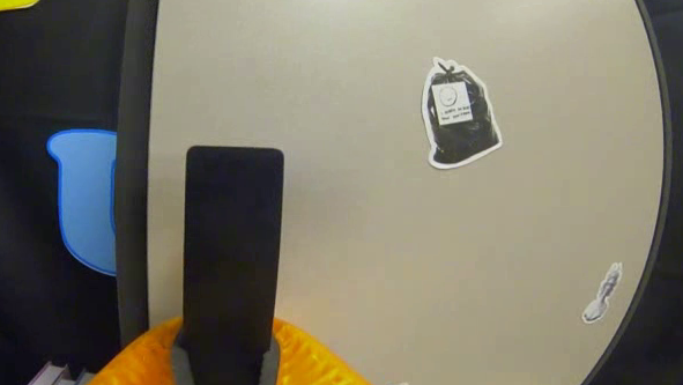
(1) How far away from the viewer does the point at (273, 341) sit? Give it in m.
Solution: 0.121 m
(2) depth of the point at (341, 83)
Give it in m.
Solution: 0.145 m
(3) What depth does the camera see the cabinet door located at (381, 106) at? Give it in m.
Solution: 0.150 m
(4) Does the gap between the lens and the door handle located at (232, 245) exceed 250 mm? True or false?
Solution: false
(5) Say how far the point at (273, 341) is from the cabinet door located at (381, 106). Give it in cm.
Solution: 11.0 cm
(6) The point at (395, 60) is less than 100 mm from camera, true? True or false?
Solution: false
